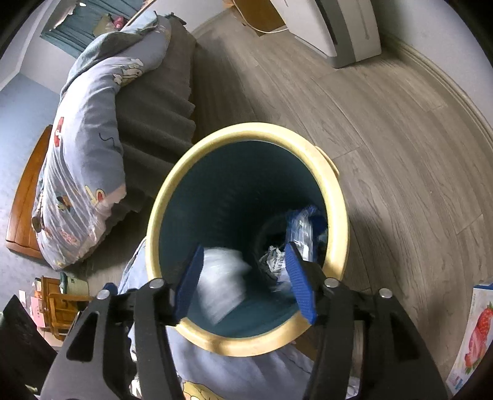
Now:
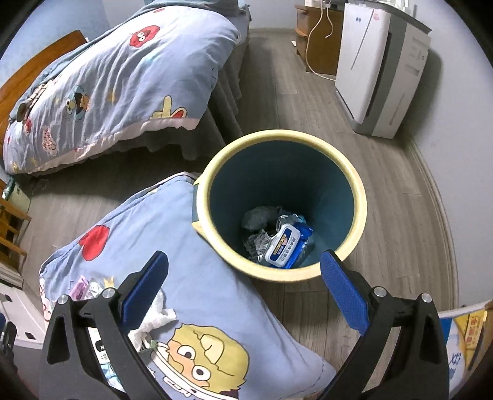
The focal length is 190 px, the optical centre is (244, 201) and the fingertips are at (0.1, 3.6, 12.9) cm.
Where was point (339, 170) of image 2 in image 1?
[282, 149]
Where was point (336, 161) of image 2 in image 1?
[274, 141]
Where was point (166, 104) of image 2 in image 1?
[89, 192]
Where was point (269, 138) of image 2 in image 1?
[192, 161]
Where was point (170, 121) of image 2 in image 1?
[100, 205]
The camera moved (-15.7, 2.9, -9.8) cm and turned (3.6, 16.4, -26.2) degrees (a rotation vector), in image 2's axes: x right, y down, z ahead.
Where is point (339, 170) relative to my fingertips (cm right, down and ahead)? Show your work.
Same point in image 1: (282, 149)
Lens distortion: too large to triangulate
Depth by eye ≈ 29.4 cm
Right of the camera ≈ 16.4 cm
Down from the camera ≈ -5.3 cm
Offset = (right, down, depth) − fingertips = (16.4, -5.3, 29.4) − (0.1, 3.6, 12.9) = (16.3, -8.9, 16.5) cm
If I closed now, would that point be between the fingertips? no
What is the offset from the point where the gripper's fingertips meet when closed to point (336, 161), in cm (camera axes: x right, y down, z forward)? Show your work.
Same point in image 1: (274, 141)
Lens distortion: too large to triangulate
Depth by eye ≈ 29.5 cm
Right of the camera ≈ 15.9 cm
Down from the camera ≈ -7.0 cm
Offset = (right, down, depth) − fingertips = (15.9, -7.0, 29.5) − (0.1, 3.6, 12.9) = (15.8, -10.6, 16.6) cm
If I closed now, would that point be between the fingertips? no
